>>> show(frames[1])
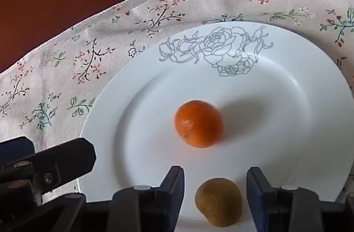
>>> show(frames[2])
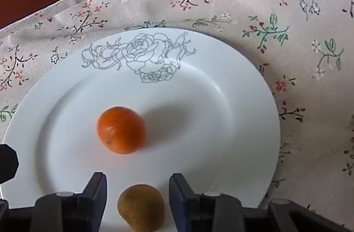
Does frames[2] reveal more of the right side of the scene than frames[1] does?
Yes
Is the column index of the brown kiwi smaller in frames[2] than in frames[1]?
Yes
